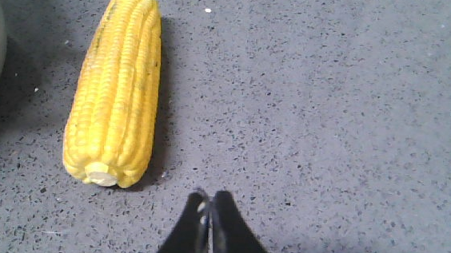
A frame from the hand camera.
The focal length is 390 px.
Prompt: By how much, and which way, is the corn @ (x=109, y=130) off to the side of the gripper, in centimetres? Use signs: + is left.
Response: 5

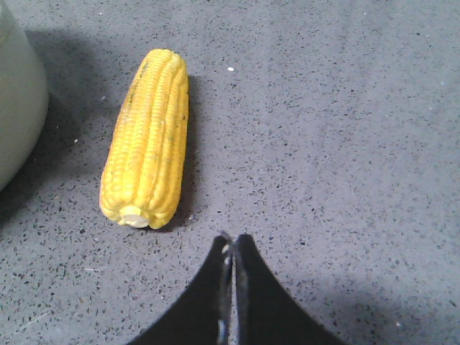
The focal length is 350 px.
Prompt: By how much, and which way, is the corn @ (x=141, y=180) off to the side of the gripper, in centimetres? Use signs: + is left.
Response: 5

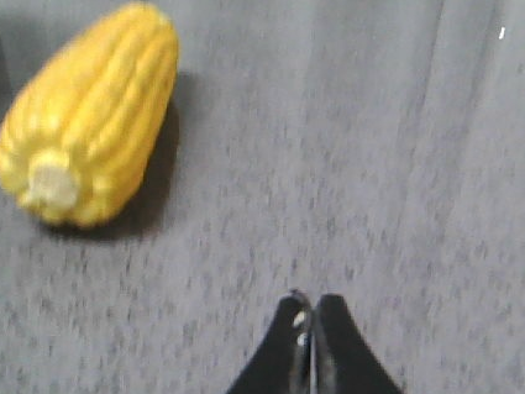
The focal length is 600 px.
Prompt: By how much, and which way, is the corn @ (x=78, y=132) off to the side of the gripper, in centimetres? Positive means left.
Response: 8

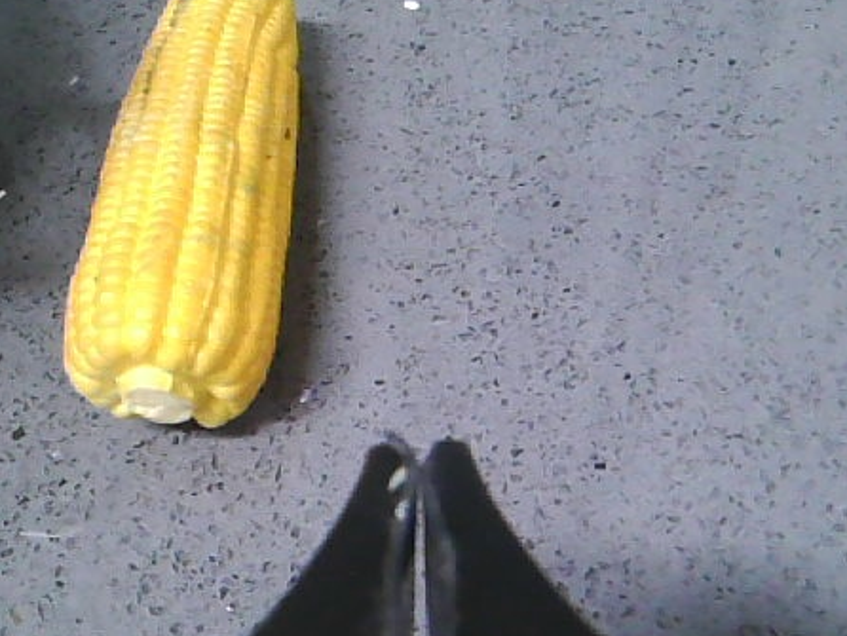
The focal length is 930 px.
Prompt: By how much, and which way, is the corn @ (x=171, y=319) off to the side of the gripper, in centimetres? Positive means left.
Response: 5

